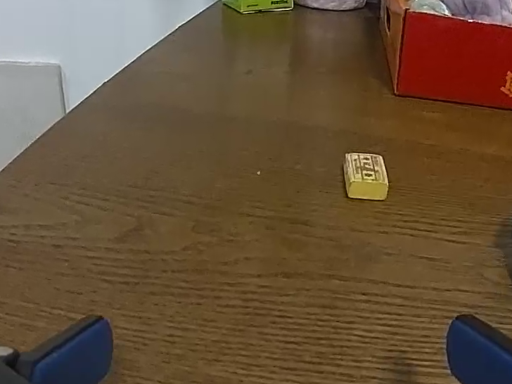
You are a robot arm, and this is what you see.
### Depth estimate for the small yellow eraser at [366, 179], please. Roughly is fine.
28 cm.

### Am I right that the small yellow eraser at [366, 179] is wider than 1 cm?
Yes.

